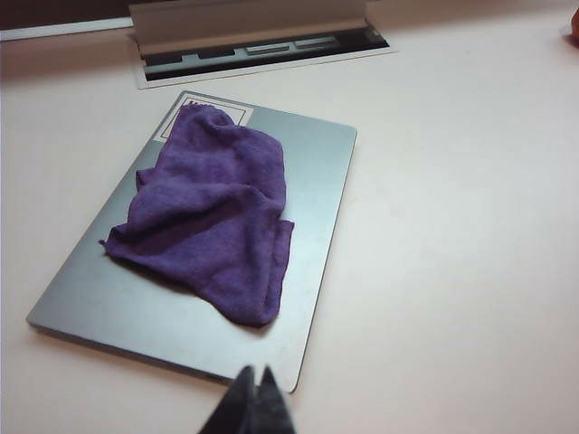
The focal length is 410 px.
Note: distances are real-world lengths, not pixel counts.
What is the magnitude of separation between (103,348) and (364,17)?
0.67 meters

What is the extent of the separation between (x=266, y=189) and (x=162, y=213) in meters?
0.10

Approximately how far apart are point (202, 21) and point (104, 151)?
0.29 metres

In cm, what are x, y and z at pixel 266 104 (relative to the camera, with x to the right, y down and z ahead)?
(-4.2, -15.7, 56.6)

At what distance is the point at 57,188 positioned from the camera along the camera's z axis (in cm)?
44.4

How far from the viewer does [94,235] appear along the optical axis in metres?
0.39

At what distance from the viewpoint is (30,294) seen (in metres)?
0.37

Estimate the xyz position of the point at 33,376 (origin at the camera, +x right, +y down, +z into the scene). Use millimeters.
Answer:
(-212, 127, 330)

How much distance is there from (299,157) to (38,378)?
324 millimetres

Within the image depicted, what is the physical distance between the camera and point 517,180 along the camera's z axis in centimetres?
51.1

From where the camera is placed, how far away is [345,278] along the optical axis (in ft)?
1.34

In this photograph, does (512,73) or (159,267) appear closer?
(159,267)

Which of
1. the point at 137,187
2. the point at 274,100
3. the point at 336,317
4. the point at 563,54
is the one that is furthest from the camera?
the point at 563,54

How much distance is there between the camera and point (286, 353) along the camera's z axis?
0.34 meters

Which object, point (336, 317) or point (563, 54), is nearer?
point (336, 317)

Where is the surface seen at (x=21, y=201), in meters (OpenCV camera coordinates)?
(-0.288, -0.018, 0.431)

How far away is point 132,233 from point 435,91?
47.6 centimetres

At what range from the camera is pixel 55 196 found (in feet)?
1.44

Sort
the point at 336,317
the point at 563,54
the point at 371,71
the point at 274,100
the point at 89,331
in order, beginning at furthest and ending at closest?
the point at 563,54, the point at 371,71, the point at 274,100, the point at 336,317, the point at 89,331

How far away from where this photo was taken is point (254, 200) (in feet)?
1.23

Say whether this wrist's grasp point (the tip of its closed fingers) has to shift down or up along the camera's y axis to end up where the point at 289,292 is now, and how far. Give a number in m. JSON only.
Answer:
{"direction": "down", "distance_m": 0.029}

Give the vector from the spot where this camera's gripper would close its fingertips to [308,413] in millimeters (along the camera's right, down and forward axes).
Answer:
(18, 119, 235)

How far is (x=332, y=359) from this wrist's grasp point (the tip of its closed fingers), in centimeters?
28.0

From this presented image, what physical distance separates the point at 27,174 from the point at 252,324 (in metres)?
0.31

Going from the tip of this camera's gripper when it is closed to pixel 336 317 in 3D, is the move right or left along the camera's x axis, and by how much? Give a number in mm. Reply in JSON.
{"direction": "right", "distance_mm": 46}

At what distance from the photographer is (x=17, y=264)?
1.273ft

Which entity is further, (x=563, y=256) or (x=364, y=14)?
(x=364, y=14)
